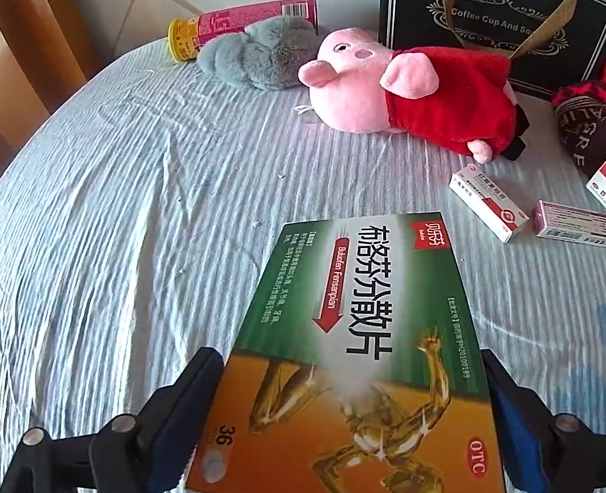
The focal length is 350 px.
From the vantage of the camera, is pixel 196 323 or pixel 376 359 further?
pixel 196 323

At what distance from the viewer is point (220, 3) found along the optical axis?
470 millimetres

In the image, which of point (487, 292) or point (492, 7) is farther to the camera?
point (492, 7)

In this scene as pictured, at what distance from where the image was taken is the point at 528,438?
6.1 centimetres

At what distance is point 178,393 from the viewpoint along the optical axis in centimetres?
8.5

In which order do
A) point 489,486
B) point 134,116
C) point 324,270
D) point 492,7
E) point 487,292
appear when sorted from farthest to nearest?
point 134,116, point 492,7, point 487,292, point 324,270, point 489,486

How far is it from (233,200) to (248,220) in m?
0.028

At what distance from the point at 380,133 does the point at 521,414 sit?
0.303 meters

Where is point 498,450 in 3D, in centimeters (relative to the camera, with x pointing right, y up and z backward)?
(4.8, -5.2, -6.7)

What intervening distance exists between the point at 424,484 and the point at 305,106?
0.362 meters

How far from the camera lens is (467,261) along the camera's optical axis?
25.1 centimetres

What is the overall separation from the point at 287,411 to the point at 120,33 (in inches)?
29.74

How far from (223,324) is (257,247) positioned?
6.8 cm

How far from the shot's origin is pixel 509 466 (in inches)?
2.63

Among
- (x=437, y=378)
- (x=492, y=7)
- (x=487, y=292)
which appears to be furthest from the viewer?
(x=492, y=7)

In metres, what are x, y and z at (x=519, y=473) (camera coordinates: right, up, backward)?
(0.053, -0.057, -0.061)

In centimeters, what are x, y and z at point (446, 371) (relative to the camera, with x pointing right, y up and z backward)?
(4.2, -3.7, -9.3)

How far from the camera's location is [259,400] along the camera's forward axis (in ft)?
0.315

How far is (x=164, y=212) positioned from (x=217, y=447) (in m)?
0.266

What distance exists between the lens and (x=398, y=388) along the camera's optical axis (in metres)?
0.091

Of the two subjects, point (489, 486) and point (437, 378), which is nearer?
point (489, 486)

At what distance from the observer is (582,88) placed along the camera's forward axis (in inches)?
11.17

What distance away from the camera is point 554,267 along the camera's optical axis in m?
0.237
